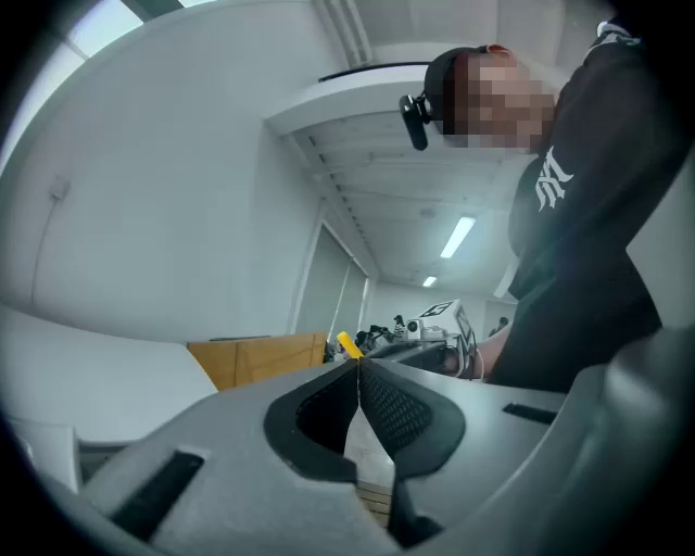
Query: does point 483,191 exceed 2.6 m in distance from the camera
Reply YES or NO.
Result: NO
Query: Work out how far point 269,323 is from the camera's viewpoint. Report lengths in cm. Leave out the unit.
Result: 148.6
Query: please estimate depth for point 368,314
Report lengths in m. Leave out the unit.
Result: 4.832
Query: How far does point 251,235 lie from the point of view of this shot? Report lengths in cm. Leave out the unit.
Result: 117.9
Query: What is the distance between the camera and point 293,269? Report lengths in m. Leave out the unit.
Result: 1.735
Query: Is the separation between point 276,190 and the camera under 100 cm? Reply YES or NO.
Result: NO
